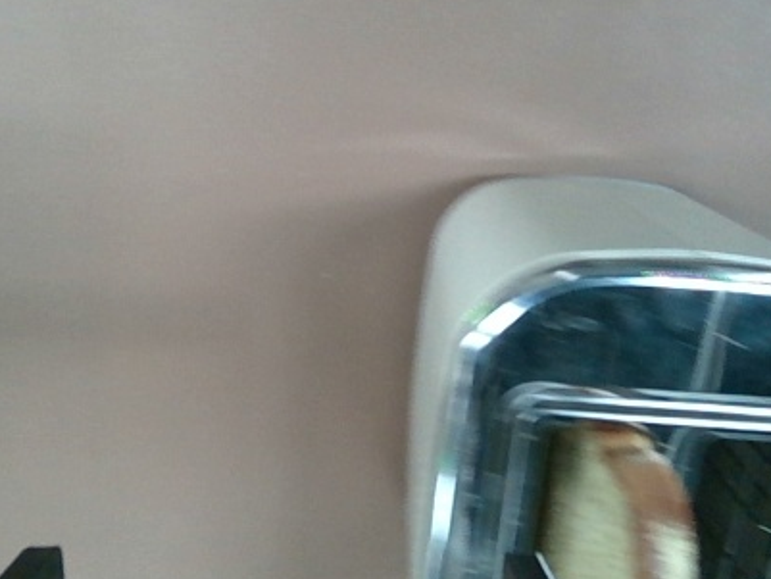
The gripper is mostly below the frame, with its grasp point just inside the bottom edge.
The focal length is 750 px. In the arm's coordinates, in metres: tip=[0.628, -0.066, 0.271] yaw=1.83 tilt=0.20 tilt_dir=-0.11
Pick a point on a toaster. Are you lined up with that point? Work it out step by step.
Toaster: at (564, 247)
Where the gripper would land: (349, 261)
Offset right in the picture ≈ 0.080 m
Offset up in the picture ≈ 0.046 m
Picture right, in the arm's axes = (cos(yaw), sin(yaw)) = (cos(1.83), sin(1.83)) = (-0.256, 0.967)
Picture up, in the arm's axes = (-sin(yaw), cos(yaw)) = (-0.967, -0.256)
Move = offset right · picture right + offset up · picture up = 0.080 · (-0.256, 0.967) + 0.046 · (-0.967, -0.256) = (-0.065, 0.066) m
New position = tip + move = (0.628, -0.066) + (-0.065, 0.066) = (0.563, 0.000) m
Length of the move = √((-0.065)² + 0.066²) = 0.093 m
Lined up (within 0.02 m)? 0.093 ≥ 0.02, so no
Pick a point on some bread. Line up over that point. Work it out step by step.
Bread: at (614, 535)
Where the gripper would land: (349, 261)
Offset right in the picture ≈ 0.095 m
Offset up in the picture ≈ -0.040 m
Picture right, in the arm's axes = (cos(yaw), sin(yaw)) = (cos(1.83), sin(1.83)) = (-0.256, 0.967)
Picture up, in the arm's axes = (-sin(yaw), cos(yaw)) = (-0.967, -0.256)
Move = offset right · picture right + offset up · picture up = 0.095 · (-0.256, 0.967) + (-0.040) · (-0.967, -0.256) = (0.014, 0.102) m
New position = tip + move = (0.628, -0.066) + (0.014, 0.102) = (0.642, 0.036) m
Length of the move = √(0.014² + 0.102²) = 0.103 m
Already lined up (within 0.02 m)? 0.103 ≥ 0.02, so no
